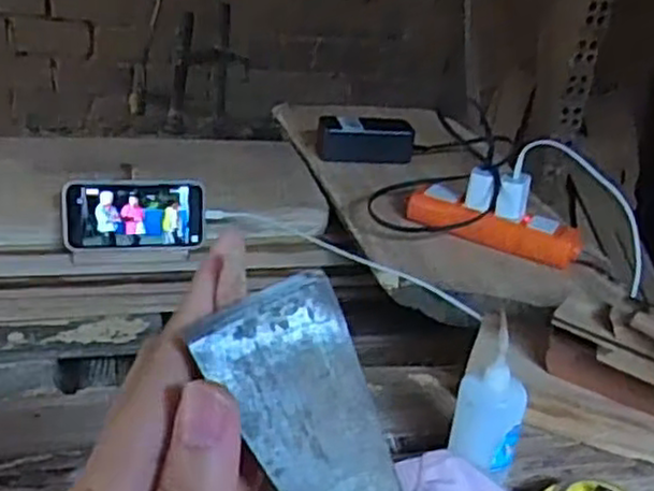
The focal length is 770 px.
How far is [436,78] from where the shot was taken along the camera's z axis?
2.088 m

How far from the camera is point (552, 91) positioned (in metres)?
2.062

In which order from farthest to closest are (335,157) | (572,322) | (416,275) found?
1. (335,157)
2. (416,275)
3. (572,322)

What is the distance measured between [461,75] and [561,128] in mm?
302

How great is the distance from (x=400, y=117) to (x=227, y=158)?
27.1 centimetres

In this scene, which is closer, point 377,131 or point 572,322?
point 572,322

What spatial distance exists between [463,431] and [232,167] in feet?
1.879

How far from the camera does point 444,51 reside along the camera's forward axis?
2053 millimetres

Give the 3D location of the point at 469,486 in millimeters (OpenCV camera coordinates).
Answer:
(102, 172, 548)

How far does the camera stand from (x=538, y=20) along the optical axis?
2.082m

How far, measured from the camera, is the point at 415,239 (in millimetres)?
887

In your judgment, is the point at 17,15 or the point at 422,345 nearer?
the point at 422,345

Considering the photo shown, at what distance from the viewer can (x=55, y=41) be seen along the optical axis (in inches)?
74.77

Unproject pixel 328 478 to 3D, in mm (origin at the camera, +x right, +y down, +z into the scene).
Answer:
(0, 62, 204)

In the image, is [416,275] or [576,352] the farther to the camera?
[416,275]

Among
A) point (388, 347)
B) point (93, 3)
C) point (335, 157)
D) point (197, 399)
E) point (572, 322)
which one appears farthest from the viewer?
point (93, 3)

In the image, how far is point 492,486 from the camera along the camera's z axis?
21.77 inches

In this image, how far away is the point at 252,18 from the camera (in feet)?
6.441

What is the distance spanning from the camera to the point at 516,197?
860 millimetres

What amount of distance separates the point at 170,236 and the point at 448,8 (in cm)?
137.6

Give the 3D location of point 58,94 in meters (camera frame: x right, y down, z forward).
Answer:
(-0.682, -0.384, 1.938)

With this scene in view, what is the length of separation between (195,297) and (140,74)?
181.1cm

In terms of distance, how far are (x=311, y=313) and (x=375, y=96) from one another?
1.940 m
